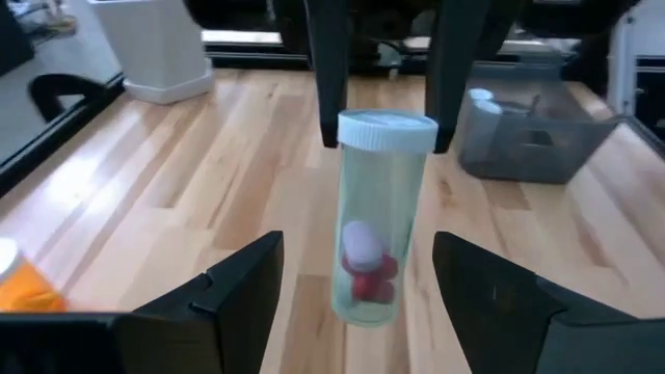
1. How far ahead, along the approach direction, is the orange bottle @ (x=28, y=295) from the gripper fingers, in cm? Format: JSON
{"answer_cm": 9.2}
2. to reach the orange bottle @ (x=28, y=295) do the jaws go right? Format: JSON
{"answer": false}
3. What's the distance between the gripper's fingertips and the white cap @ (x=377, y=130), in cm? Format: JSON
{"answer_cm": 4.0}
